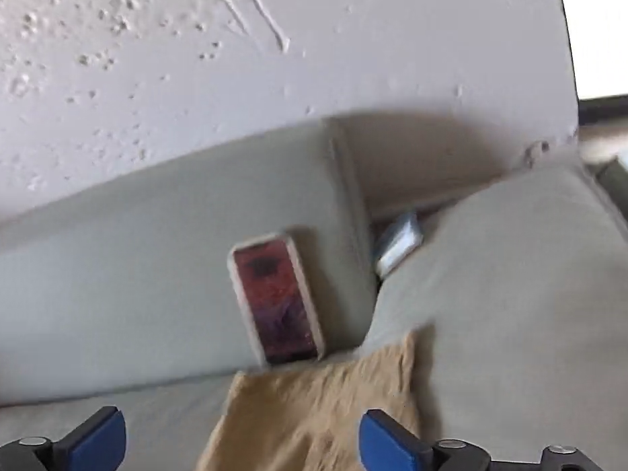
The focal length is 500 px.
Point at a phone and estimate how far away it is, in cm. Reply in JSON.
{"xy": [267, 270], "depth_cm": 60.8}
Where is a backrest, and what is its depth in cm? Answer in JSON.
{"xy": [103, 291], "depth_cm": 69.9}
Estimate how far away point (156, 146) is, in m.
0.707
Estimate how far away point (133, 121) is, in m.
0.687
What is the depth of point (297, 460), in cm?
48.4
